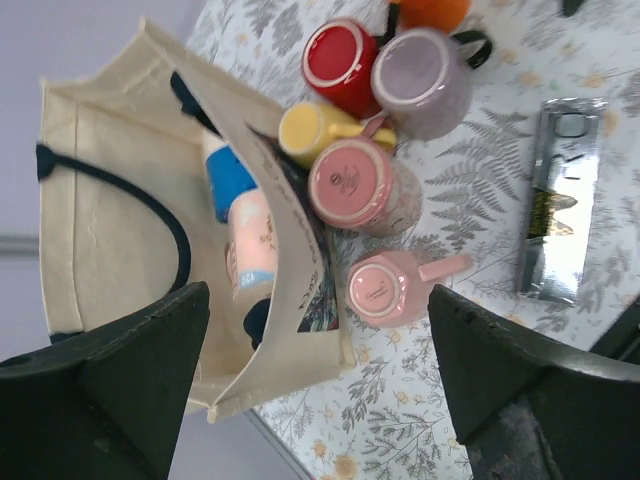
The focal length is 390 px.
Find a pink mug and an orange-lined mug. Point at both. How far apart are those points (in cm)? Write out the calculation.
Pink mug: at (390, 287), depth ≈ 34.3 cm
Orange-lined mug: at (443, 15), depth ≈ 41.1 cm
Difference across the image ≈ 29.0 cm
Depth difference = 41.1 - 34.3 = 6.8 cm
Straight-line distance = √(difference across the image² + depth difference²) = √(29.0² + 6.8²) = 29.8 cm
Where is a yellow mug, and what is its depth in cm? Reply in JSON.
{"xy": [312, 125], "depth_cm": 39.9}
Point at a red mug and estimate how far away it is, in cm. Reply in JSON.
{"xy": [341, 50], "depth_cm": 40.6}
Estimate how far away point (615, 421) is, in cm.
5.5
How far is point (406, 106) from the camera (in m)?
0.370
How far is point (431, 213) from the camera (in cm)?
43.9
